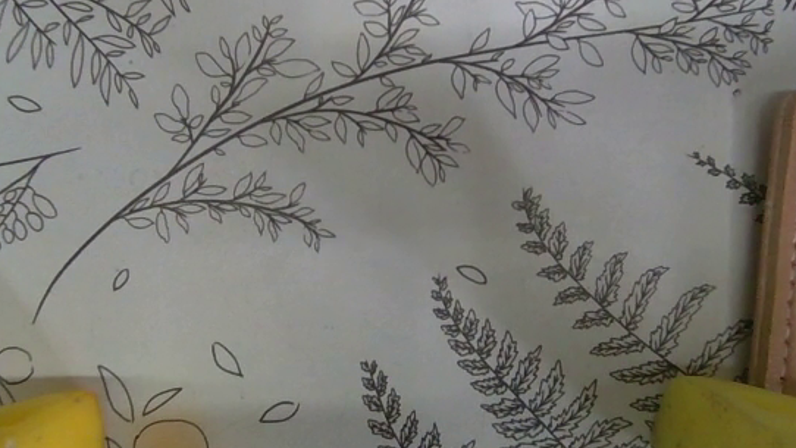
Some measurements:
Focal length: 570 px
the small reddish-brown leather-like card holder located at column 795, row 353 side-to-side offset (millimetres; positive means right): 64
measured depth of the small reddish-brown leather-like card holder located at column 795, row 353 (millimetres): 88
